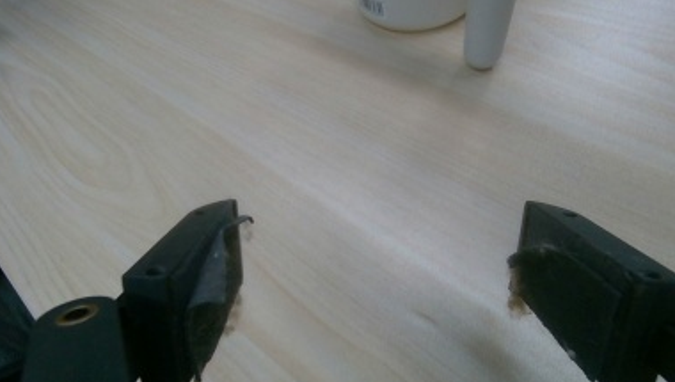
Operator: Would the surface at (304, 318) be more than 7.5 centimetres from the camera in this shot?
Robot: yes
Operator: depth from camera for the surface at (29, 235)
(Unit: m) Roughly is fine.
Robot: 0.19
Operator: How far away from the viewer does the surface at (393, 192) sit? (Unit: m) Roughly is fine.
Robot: 0.16
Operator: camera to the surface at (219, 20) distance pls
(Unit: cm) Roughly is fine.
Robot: 25
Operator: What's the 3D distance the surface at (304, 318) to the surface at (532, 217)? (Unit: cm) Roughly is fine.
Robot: 9
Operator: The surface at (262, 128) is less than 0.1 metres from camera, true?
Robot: no
